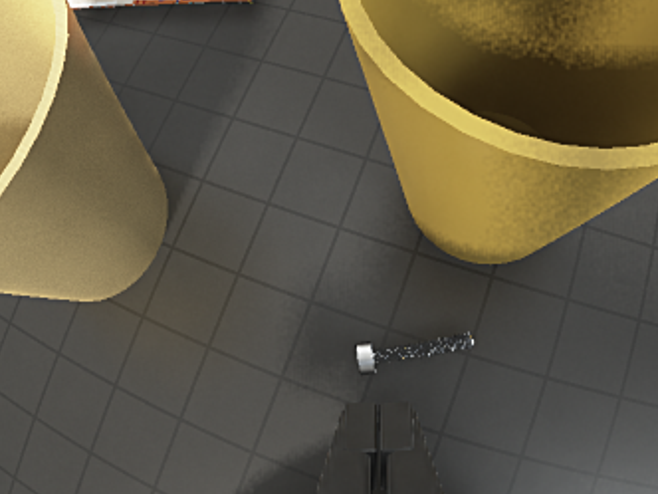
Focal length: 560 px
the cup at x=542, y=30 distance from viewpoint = 13.5 centimeters
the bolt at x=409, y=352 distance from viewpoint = 15.8 centimeters
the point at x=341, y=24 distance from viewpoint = 19.7 centimeters
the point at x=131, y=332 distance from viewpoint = 17.6 centimeters
